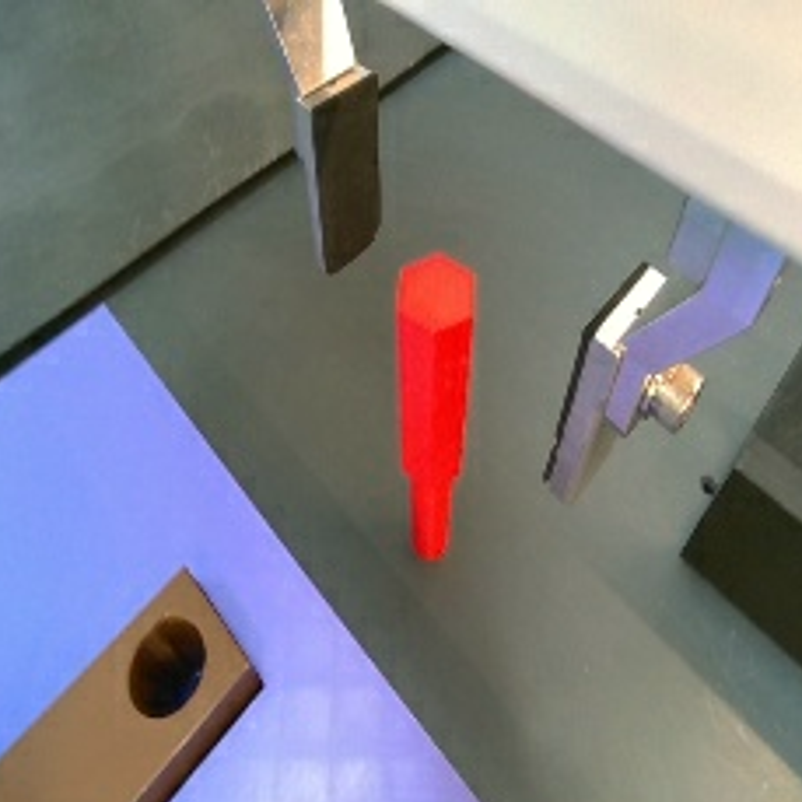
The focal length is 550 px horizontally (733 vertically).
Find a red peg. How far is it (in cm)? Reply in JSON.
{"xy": [436, 306], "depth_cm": 13.9}
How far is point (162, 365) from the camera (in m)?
0.27
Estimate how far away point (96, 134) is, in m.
0.28
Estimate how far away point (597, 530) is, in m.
0.22
